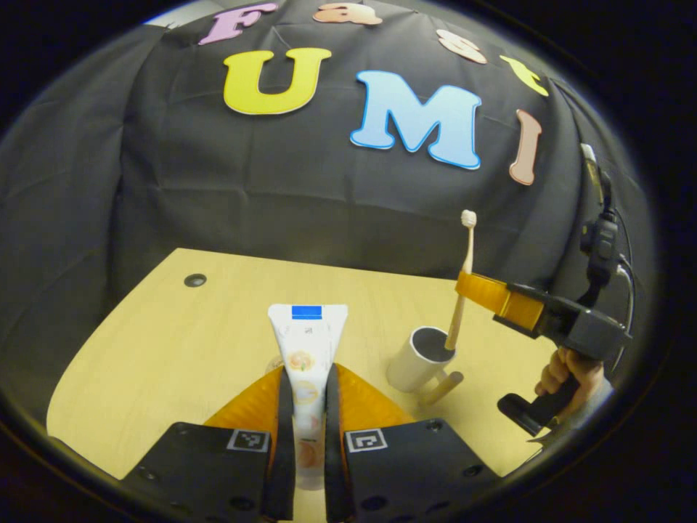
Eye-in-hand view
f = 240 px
* **deeper of the white cup at column 418, row 359 and point column 303, row 224:** point column 303, row 224
* **farther item, point column 223, row 294 vs point column 418, row 331:** point column 223, row 294
* **farther from camera (point column 206, row 157 vs the wooden desktop at column 171, row 349):** point column 206, row 157
* **distance between point column 241, row 216 and the white cup at column 418, row 359:** 69.6 cm
* **camera depth of point column 241, row 216:** 70.6 cm
